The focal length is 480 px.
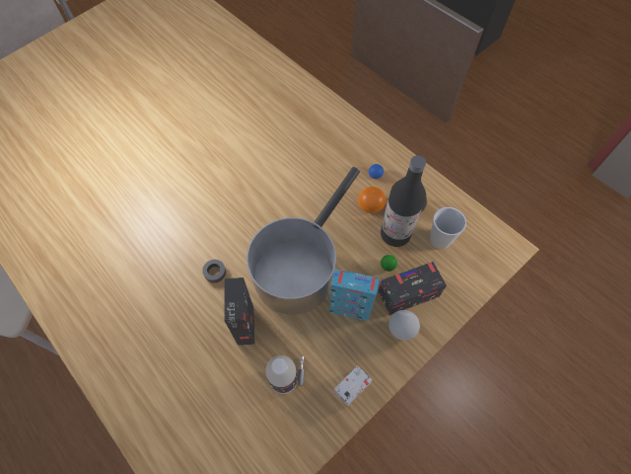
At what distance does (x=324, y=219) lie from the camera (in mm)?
1114

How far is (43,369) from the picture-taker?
1937 millimetres

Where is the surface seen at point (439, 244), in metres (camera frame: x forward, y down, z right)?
(1.182, 0.018, 0.297)

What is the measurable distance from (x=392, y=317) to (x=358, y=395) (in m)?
0.18

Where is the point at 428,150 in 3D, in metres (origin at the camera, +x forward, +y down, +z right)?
(2.447, -0.431, 0.562)

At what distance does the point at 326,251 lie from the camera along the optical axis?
45.60 inches

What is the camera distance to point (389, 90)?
263.4 centimetres

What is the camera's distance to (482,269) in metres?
1.18

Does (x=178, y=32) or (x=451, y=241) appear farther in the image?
(x=178, y=32)

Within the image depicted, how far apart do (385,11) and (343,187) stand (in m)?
1.57

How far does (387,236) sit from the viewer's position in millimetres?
1182

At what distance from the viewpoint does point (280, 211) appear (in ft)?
4.12

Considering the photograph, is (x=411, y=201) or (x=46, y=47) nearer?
(x=411, y=201)

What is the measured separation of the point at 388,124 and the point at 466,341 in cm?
115.4

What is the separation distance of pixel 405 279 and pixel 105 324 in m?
0.71

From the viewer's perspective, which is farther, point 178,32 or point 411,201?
point 178,32

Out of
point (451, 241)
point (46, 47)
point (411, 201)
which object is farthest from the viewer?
point (46, 47)

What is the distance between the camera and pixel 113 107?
1.43 m

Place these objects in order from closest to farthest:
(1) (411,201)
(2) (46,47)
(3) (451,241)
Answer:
1. (1) (411,201)
2. (3) (451,241)
3. (2) (46,47)

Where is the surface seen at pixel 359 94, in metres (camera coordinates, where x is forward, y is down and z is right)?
(2.623, -0.770, 0.237)

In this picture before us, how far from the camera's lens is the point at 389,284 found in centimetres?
108.4

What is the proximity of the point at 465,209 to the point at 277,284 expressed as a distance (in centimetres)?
51.9

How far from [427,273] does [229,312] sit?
454 millimetres
